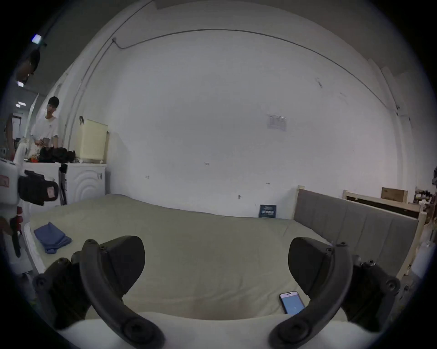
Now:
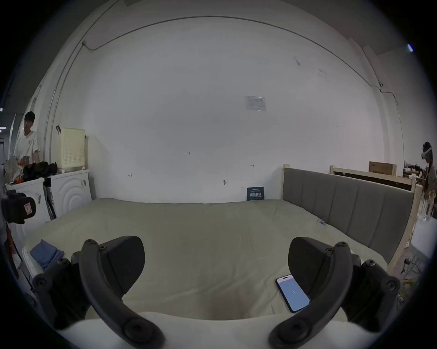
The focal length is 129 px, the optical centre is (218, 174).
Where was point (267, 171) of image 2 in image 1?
[281, 190]
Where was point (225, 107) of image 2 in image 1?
[247, 124]
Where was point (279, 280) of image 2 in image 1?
[283, 295]
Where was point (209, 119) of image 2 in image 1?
[231, 133]
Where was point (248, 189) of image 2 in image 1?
[261, 206]
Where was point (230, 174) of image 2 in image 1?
[245, 189]
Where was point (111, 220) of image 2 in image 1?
[123, 216]
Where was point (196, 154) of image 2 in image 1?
[215, 166]
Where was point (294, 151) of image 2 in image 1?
[309, 173]
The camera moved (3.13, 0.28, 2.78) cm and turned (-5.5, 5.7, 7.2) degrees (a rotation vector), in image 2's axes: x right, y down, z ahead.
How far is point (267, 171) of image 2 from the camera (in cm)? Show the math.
In image 1: (281, 190)
Lens distortion: too large to triangulate
Estimated depth ~ 123.2 cm
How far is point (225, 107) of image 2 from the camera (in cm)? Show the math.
In image 1: (247, 124)
Lens distortion: too large to triangulate
Estimated depth ~ 113.7 cm
